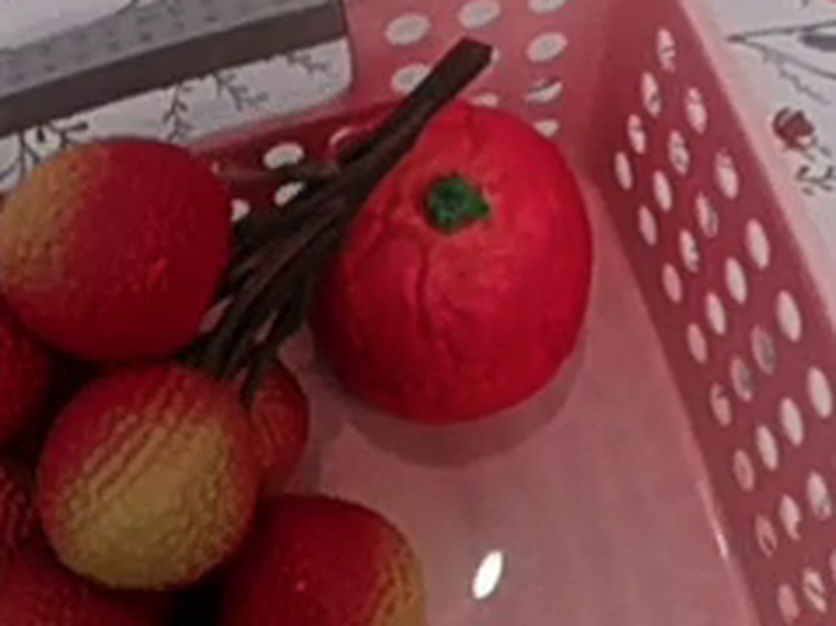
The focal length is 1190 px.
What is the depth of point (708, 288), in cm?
23.3
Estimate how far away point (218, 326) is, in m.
0.210
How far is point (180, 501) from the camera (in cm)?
17.8
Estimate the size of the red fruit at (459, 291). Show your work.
Actual size ≈ 6.2 cm
Endpoints: (395, 414), (541, 139)
Size in pixels = sqrt((541 - 395)^2 + (414 - 139)^2) = 311 px
